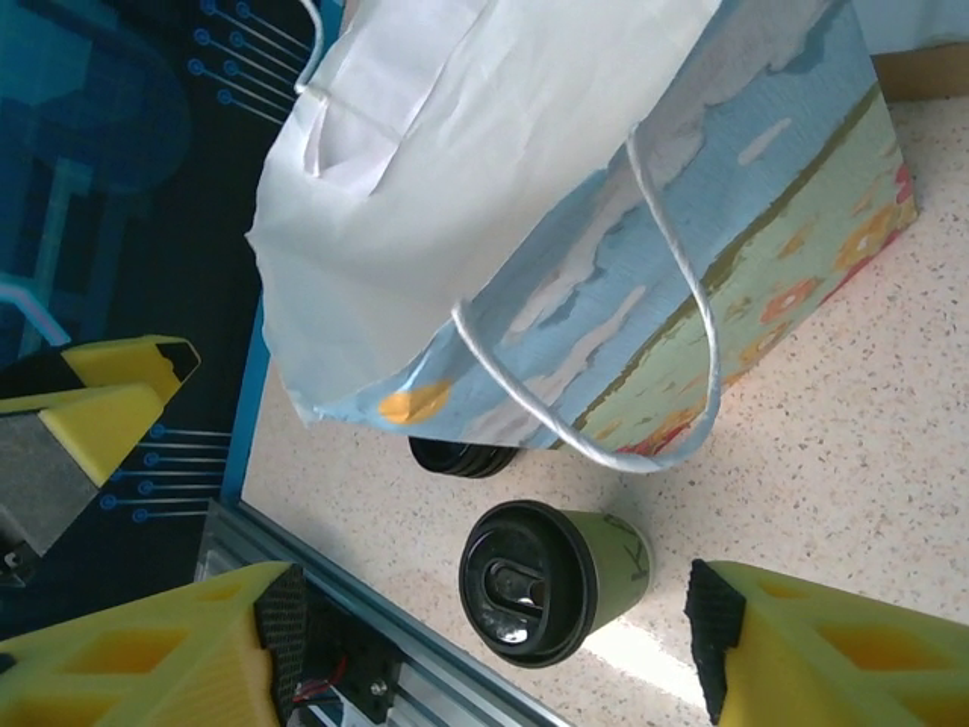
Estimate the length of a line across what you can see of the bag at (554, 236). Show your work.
Physical size ~ 32.1 cm
Endpoints: (249, 236), (889, 236)
Size in the image = 889 - 249 = 640 px
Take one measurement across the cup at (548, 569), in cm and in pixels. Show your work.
Physical size ~ 8.3 cm
Endpoints: (498, 505), (595, 629)
Size in the image = sqrt((595 - 498)**2 + (629 - 505)**2) = 157 px
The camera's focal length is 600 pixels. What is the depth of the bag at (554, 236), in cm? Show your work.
Distance from the camera = focal length * physical size / size in the image = 600 * 32.1 / 640 = 30.1 cm
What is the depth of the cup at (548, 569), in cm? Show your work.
Distance from the camera = focal length * physical size / size in the image = 600 * 8.3 / 157 = 31.7 cm
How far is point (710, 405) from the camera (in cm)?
20.7
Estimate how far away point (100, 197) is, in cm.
65.8
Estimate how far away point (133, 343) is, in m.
0.305
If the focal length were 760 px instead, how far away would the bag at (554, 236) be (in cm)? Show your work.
Distance from the camera = focal length * physical size / size in the image = 760 * 32.1 / 640 = 38.1 cm
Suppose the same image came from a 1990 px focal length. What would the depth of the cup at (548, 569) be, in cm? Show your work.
Distance from the camera = focal length * physical size / size in the image = 1990 * 8.3 / 157 = 105.2 cm
